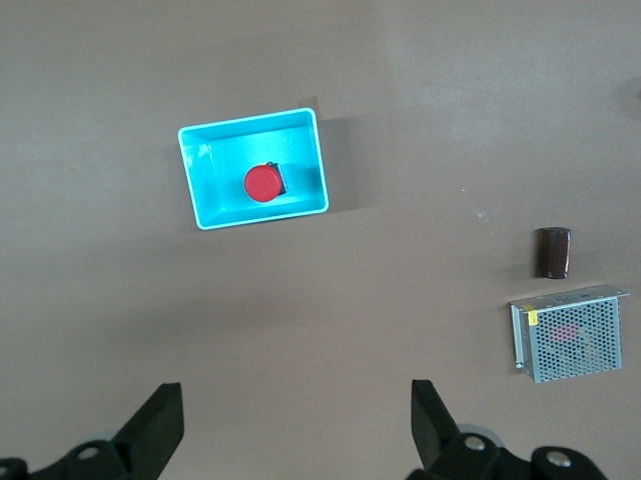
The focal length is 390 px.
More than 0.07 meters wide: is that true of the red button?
no
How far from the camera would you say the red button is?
Close to 0.401 meters.
